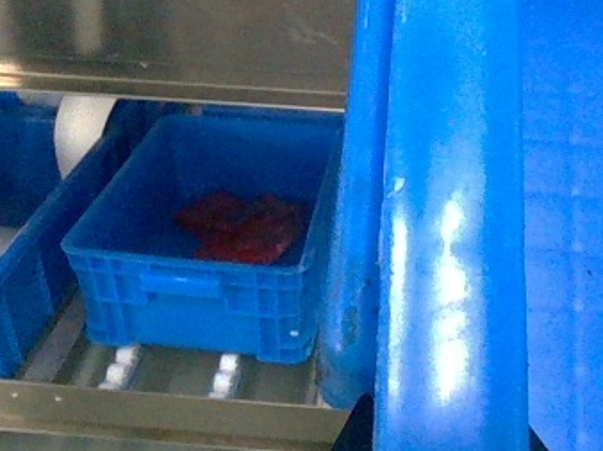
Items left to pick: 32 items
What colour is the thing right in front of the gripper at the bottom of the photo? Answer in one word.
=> Blue
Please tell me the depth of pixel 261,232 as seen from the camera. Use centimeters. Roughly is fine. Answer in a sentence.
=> It's roughly 114 cm from the lens.
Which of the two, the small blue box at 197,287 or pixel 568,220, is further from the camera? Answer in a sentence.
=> The small blue box at 197,287 is farther.
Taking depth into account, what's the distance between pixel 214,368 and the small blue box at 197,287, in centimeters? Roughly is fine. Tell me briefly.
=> Approximately 14 cm.
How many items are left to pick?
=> 32 items
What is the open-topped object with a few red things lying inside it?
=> It is a blue plastic bin.
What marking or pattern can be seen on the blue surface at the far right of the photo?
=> It has a faint grid of lines.
